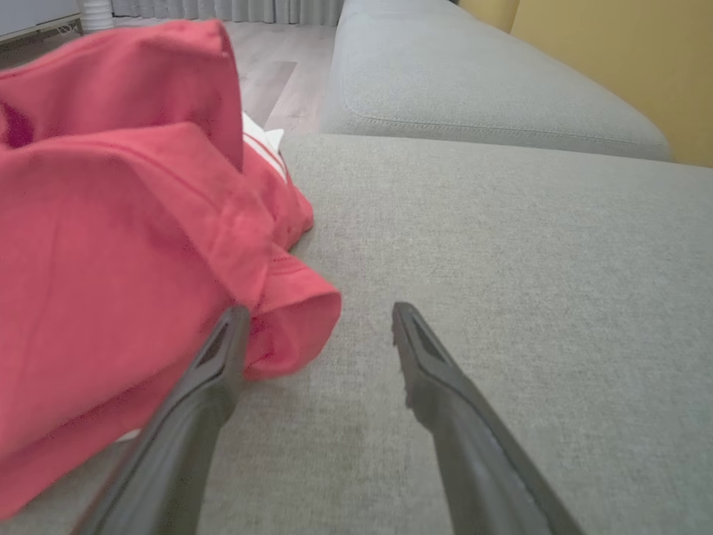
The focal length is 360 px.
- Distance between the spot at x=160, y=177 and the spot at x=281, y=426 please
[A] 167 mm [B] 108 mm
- [B]
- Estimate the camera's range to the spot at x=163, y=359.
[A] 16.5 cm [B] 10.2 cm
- [B]
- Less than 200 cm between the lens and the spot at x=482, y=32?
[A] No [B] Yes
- [B]
